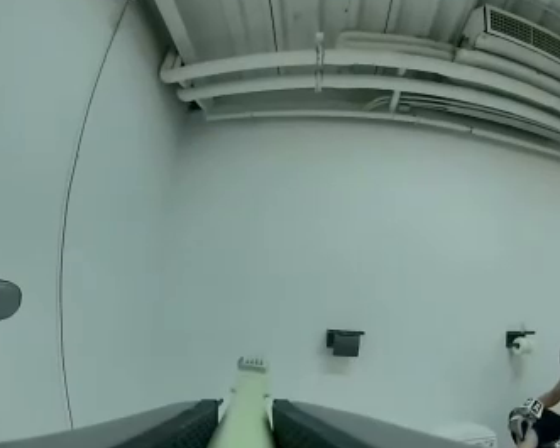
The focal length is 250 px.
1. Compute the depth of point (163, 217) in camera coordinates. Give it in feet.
5.1 ft.
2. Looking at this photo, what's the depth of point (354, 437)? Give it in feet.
0.2 ft.
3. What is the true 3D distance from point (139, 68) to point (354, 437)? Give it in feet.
5.6 ft.
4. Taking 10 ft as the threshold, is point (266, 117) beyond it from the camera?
Nope.
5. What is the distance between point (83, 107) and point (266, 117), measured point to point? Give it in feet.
4.2 ft.
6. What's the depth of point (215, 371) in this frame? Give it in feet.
3.9 ft.
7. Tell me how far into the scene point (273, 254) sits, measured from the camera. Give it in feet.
4.8 ft.
